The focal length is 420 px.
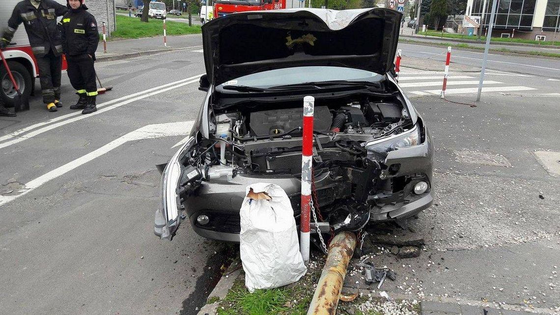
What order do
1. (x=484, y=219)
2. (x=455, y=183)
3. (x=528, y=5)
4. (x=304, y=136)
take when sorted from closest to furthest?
(x=304, y=136) < (x=484, y=219) < (x=455, y=183) < (x=528, y=5)

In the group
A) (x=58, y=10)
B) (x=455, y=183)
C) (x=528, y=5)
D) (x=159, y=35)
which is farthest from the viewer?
(x=528, y=5)

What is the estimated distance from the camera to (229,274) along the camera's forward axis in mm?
3324

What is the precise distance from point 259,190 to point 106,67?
1235 cm

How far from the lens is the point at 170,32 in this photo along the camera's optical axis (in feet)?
89.5

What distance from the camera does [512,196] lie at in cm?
481

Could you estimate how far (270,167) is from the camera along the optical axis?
11.2 feet

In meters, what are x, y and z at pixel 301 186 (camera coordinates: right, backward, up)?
(0.16, -3.09, -0.21)

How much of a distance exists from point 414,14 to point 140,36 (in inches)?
2348

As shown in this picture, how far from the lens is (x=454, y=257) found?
3582 millimetres

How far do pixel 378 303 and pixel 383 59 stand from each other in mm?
2737

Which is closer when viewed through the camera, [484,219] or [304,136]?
[304,136]

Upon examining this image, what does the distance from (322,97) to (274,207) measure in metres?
1.87

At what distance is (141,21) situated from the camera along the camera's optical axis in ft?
96.5

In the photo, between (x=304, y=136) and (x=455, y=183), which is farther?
(x=455, y=183)

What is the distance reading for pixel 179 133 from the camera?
23.4ft

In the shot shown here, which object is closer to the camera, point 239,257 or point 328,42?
point 239,257

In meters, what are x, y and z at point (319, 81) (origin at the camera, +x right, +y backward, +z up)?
(0.44, -4.75, 0.86)

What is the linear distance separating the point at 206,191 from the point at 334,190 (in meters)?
1.00

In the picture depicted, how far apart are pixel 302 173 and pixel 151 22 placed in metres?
30.4

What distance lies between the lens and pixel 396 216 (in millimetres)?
3434

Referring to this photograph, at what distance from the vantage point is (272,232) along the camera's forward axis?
9.48 feet

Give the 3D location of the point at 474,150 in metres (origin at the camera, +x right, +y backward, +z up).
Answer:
(2.98, -6.43, 0.11)
